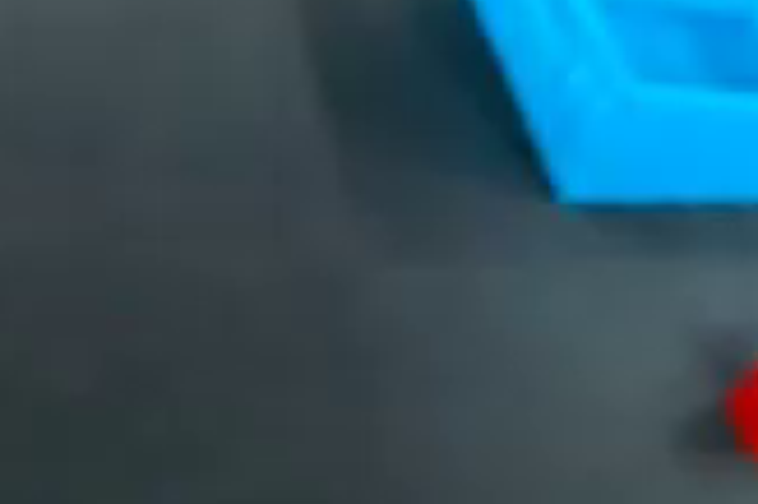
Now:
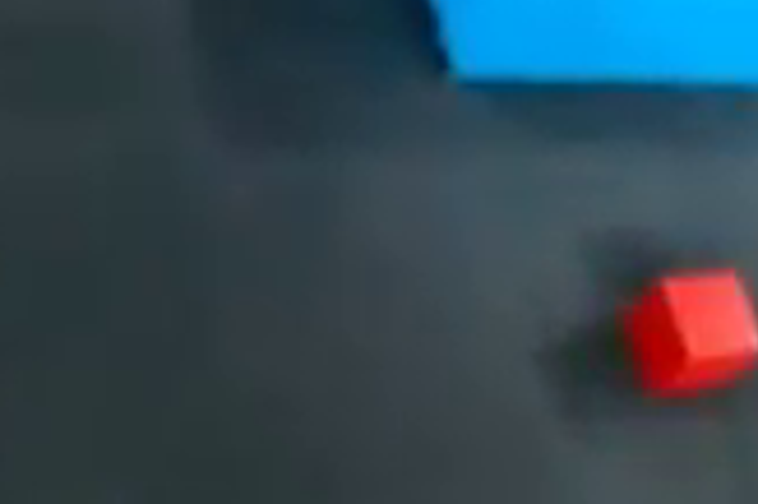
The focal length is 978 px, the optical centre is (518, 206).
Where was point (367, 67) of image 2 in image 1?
[489, 192]
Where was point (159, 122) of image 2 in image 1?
[321, 240]
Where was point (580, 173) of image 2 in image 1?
[670, 281]
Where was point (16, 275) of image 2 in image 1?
[217, 375]
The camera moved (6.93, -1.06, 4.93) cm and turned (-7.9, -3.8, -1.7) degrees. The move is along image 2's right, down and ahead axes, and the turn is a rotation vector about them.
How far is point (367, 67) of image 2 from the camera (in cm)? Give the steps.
Same point in image 1: (489, 192)
Lens distortion: small
Without the rotation = (489, 192) rotated by (7.9, 3.8, 1.7) degrees = (556, 56)
Parallax in x = 556 - 367 = 189 px
Pixels from centre = 556 - 518 = 38 px
Depth = (focal length * move right - pixels from centre * move ahead) / parallax = (978 * 6.93 - 38 * 4.93) / 189 = (6777.54 - 187.34) / 189 = 6590.2 / 189 = 34.9 cm
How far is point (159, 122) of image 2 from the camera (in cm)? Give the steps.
Same point in image 1: (321, 240)
Lens distortion: too large to triangulate
Depth ~ 30.5 cm
